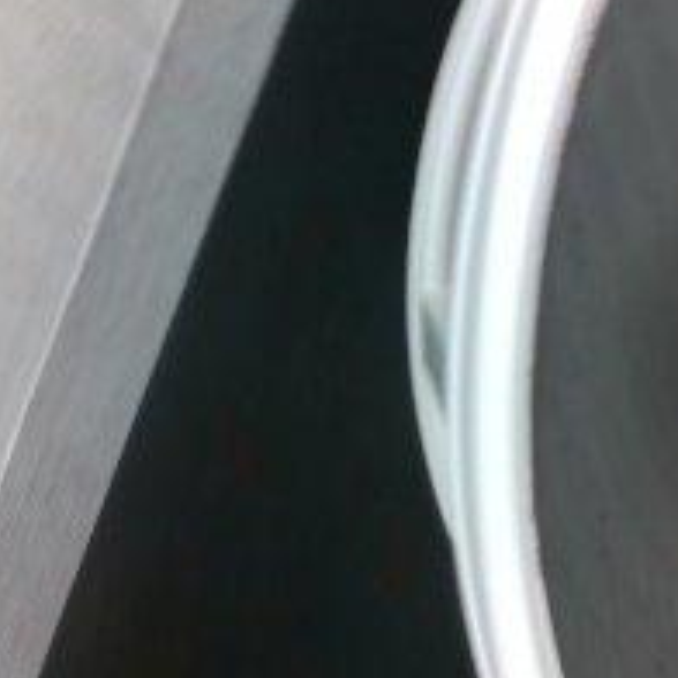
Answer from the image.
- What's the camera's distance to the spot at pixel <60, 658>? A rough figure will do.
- about 0.39 meters
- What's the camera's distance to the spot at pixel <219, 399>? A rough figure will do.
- about 0.38 meters
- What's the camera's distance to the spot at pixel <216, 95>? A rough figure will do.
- about 0.37 meters
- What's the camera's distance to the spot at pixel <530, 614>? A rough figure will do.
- about 0.22 meters
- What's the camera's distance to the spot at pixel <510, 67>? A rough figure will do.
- about 0.20 meters
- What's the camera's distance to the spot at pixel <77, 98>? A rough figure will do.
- about 0.37 meters
